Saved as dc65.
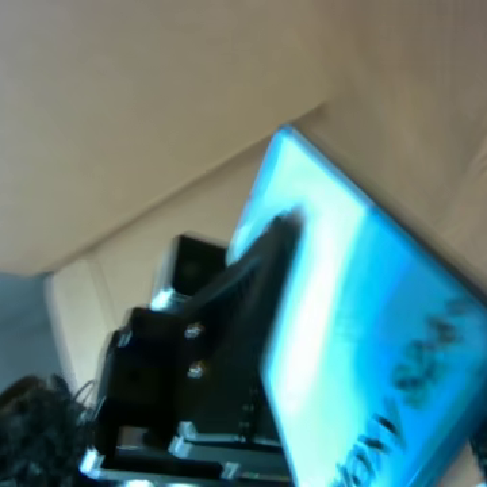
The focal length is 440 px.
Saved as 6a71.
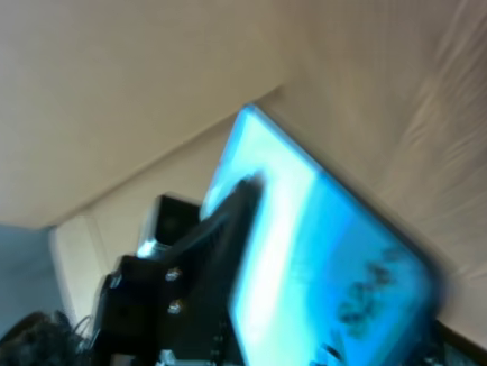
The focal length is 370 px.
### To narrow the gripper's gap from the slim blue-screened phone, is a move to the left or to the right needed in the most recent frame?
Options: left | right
right

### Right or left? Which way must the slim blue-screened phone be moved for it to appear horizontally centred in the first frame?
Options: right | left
left

